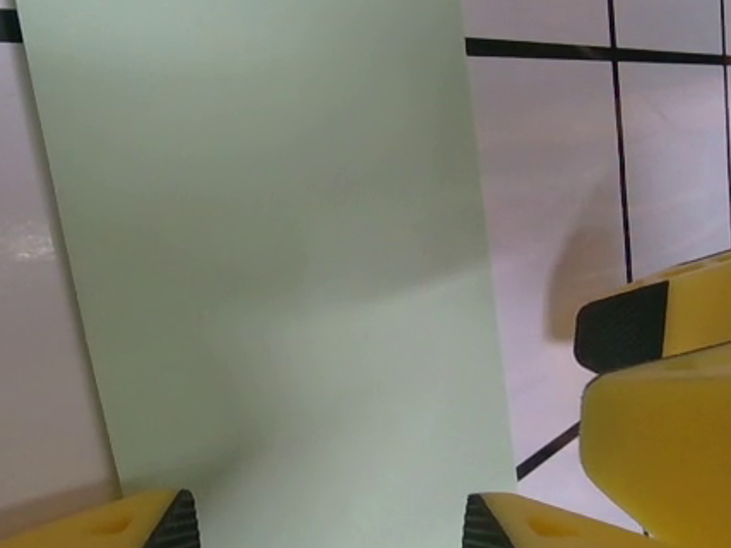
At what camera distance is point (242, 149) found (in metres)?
0.105

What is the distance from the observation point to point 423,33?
5.40 inches

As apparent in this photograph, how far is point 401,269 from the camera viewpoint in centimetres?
13.3

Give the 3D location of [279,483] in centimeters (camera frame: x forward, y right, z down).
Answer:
(11.2, -1.4, 3.5)

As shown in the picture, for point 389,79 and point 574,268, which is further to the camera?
point 574,268

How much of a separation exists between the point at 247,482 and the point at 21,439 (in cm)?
3.7

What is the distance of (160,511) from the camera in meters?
0.081

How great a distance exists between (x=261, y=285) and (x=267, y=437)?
0.082ft

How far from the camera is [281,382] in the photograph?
0.112m

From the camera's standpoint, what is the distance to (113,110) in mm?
89

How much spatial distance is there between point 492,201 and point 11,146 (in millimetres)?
105

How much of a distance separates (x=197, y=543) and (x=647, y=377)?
0.214 feet

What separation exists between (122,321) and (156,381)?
1.0 centimetres

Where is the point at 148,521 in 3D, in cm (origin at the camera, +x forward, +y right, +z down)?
(7.8, -2.6, 2.9)

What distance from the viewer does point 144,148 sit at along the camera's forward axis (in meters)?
0.093

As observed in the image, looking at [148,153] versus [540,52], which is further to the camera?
[540,52]

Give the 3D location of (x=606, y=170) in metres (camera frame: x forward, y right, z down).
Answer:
(0.198, 0.069, -0.030)

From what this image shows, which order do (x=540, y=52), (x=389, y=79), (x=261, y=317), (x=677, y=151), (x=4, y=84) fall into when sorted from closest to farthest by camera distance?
1. (x=4, y=84)
2. (x=261, y=317)
3. (x=389, y=79)
4. (x=540, y=52)
5. (x=677, y=151)

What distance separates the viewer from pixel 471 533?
9.0 cm

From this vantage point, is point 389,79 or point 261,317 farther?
point 389,79

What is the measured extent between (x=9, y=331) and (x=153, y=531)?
3.0cm

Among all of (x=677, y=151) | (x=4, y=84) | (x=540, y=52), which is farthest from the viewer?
(x=677, y=151)

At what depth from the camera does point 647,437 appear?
91 mm
